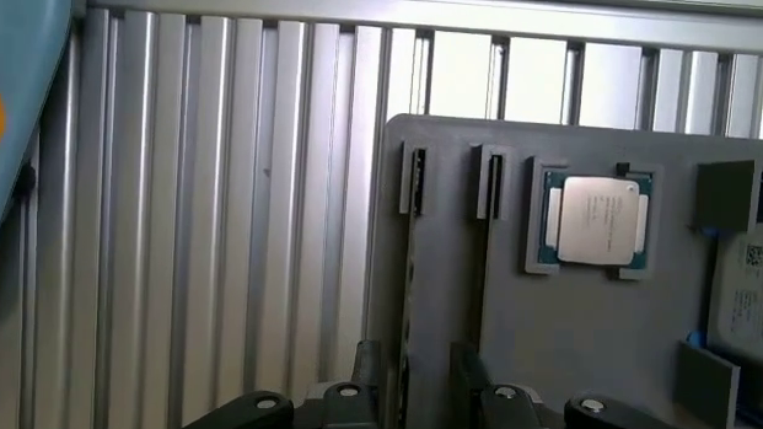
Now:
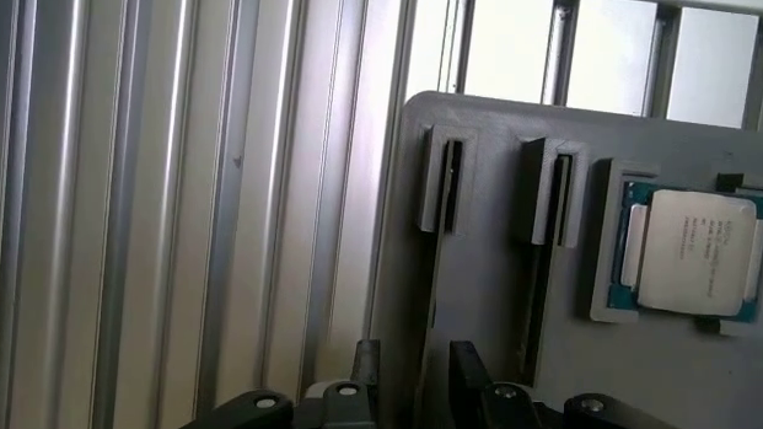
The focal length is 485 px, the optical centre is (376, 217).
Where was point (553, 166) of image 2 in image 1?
[488, 164]
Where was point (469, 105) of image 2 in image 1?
[431, 122]
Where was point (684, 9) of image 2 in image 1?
[587, 44]
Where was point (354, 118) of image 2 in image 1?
[350, 136]
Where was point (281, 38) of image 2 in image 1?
[295, 80]
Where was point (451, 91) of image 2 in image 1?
[420, 111]
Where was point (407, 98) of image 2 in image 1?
[387, 119]
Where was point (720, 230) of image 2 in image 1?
[614, 204]
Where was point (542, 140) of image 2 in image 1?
[481, 146]
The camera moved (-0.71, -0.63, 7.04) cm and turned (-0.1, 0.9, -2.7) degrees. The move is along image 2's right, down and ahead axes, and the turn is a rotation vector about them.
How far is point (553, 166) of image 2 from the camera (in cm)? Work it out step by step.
Same point in image 1: (488, 164)
Lens distortion: small
Corrected for the turn = (488, 164) rotated by (0.1, -0.9, 2.7) degrees = (482, 168)
Disparity in x = 482 - 553 = -71 px
Pixels from centre = 482 - 376 = 106 px
Depth = (focal length * move right - pixels from centre * move ahead) / disparity = (485 * (-0.71) - 106 * 7.04) / (-71) = (-344.35 - 746.24) / (-71) = -1090.59 / (-71) = 15.4 cm
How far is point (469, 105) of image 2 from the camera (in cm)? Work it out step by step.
Same point in image 1: (431, 122)
Lens distortion: small
Corrected for the turn = (431, 122) rotated by (0.1, -0.9, 2.7) degrees = (428, 124)
Disparity in x = 428 - 469 = -41 px
Pixels from centre = 428 - 376 = 52 px
Depth = (focal length * move right - pixels from centre * move ahead) / disparity = (485 * (-0.71) - 52 * 7.04) / (-41) = (-344.35 - 366.08) / (-41) = -710.43 / (-41) = 17.3 cm
